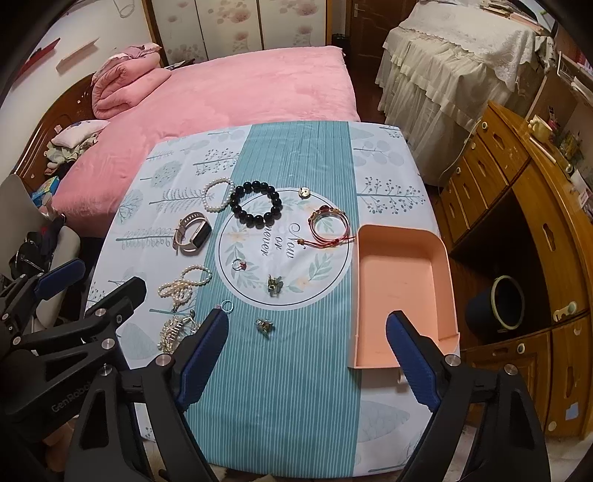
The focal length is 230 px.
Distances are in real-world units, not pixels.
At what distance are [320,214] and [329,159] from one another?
0.135m

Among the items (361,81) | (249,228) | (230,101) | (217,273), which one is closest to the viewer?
(217,273)

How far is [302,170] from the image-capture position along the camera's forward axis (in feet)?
1.292

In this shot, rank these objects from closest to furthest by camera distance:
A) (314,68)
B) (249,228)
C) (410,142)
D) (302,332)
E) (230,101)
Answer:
(302,332), (249,228), (230,101), (314,68), (410,142)

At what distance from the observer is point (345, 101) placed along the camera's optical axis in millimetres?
753

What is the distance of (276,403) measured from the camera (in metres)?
0.231

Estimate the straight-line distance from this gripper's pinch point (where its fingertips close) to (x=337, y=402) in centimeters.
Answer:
17.7

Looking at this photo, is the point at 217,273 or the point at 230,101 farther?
the point at 230,101

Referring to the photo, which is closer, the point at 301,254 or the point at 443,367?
the point at 443,367

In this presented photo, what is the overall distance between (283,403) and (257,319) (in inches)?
4.43

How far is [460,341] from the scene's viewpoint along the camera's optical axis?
2.730ft

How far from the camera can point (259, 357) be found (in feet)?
0.847

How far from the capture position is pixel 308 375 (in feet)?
0.812

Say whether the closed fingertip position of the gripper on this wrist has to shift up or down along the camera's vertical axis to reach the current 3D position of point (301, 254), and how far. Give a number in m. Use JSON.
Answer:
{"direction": "up", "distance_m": 0.038}

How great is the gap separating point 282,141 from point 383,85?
2115 mm

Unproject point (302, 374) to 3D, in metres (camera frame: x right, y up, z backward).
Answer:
(-0.004, -0.144, -0.248)

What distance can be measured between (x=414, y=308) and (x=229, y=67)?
1.755m

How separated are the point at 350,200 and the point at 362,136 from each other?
197mm

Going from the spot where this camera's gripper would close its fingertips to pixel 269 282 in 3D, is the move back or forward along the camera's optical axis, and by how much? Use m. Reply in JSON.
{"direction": "forward", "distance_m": 0.159}

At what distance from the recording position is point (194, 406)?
22.4 centimetres

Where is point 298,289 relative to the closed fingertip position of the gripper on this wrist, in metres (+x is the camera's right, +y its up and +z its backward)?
(-0.012, -0.008, -0.168)

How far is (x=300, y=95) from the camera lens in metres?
0.778

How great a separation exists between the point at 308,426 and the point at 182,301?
0.784 ft

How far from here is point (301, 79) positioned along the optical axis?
87.4 cm

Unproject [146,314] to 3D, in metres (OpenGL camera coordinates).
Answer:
(-0.249, -0.092, -0.281)

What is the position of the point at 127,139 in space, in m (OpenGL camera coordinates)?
(-0.923, 0.597, -0.778)

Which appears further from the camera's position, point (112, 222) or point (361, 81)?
point (361, 81)
